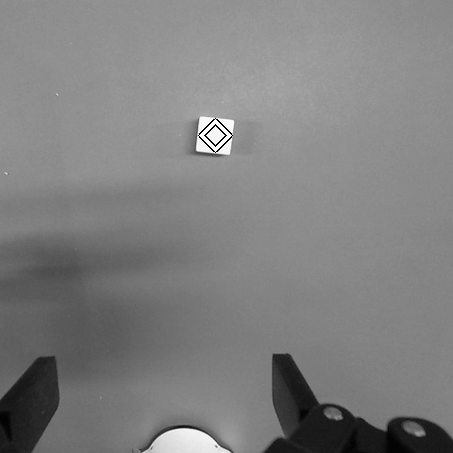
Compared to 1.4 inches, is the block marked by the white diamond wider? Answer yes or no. yes
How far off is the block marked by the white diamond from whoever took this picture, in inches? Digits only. 20.7
